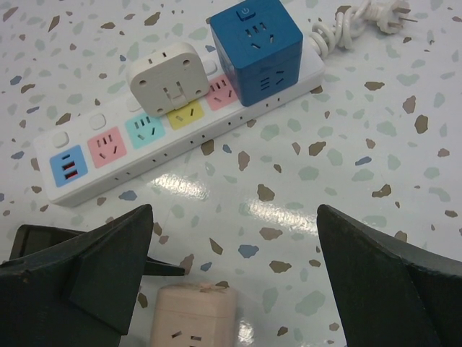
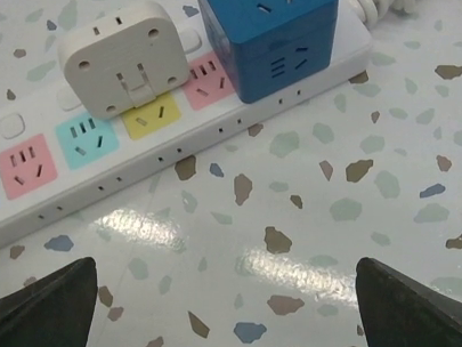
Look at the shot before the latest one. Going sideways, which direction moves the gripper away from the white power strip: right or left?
Right.
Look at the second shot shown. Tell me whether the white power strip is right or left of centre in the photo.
Left.
